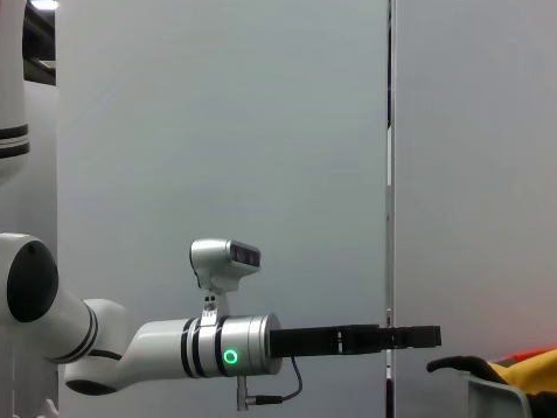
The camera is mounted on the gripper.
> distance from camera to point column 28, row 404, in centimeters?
272.3 cm
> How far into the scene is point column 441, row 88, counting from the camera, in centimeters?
77.5 cm
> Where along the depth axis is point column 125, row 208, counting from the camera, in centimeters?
82.5 cm
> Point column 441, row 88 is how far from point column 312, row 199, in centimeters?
18.8 cm
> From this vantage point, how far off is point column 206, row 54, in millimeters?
813 mm
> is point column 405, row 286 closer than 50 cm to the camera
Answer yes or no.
No
